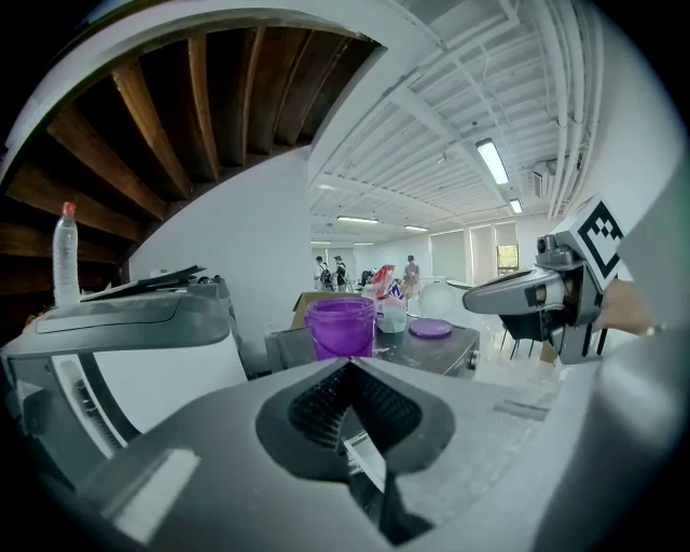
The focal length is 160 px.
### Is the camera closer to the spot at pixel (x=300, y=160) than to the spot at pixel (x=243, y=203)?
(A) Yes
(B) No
B

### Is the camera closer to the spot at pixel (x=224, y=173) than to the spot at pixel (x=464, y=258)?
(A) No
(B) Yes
B

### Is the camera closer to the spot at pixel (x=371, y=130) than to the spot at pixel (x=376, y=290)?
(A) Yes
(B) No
B

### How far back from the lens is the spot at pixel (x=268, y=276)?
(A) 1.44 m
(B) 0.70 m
A

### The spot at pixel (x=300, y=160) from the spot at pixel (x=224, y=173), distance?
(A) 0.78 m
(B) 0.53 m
A

